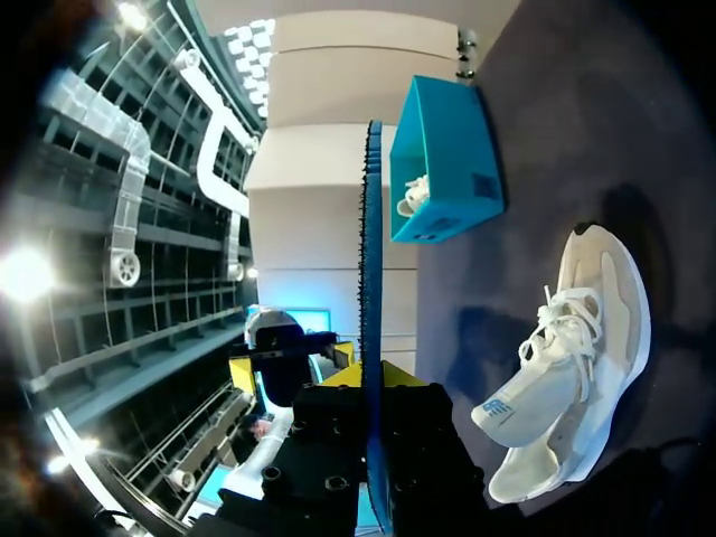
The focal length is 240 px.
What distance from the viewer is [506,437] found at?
0.107 m

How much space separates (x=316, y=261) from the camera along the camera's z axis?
74.84 inches

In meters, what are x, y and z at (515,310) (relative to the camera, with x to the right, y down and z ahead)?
(0.225, 0.056, 0.324)

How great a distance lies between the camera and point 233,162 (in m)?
5.147

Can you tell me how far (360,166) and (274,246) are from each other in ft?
3.087

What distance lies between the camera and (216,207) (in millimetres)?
5319

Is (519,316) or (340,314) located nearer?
(519,316)

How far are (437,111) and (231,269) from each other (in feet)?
23.414

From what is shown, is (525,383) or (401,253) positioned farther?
(401,253)

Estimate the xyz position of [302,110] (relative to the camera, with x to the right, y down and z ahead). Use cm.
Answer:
(-62.3, -144.8, 162.8)

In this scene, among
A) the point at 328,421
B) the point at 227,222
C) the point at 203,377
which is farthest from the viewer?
the point at 227,222

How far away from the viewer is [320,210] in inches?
66.70

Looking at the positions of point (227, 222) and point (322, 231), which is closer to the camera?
point (322, 231)

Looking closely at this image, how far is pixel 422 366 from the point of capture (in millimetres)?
835

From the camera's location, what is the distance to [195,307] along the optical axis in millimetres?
5006

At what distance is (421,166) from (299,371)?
70.1 cm

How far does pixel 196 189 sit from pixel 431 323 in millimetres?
6036

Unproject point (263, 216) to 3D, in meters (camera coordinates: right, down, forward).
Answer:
(-0.870, -0.465, 1.678)

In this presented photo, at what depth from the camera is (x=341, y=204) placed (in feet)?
5.516

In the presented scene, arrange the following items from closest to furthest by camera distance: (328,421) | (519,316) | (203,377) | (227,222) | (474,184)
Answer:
(328,421) < (519,316) < (474,184) < (203,377) < (227,222)

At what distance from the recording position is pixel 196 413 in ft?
13.303

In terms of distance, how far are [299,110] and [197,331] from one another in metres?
6.277

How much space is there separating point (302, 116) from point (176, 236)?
4496 millimetres
